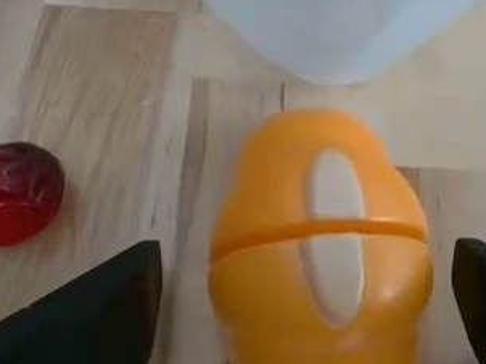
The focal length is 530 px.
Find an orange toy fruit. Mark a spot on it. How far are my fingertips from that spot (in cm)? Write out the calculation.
Where the fingertips would meet: pixel (315, 261), depth ≈ 10.9 cm
Orange toy fruit: pixel (321, 281), depth ≈ 8.6 cm
Forward = object depth - fingertip depth = 8.6 - 10.9 = -2.3 cm
Right of the fingertips ≈ -0.1 cm
Down from the fingertips ≈ -0.1 cm
Distance = sqrt(forward^2 + right^2 + down^2) = sqrt((-2.3)^2 + (-0.1)^2 + (-0.1)^2) = 2.3 cm
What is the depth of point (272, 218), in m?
0.092
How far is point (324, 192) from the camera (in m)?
0.091
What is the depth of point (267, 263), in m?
0.089
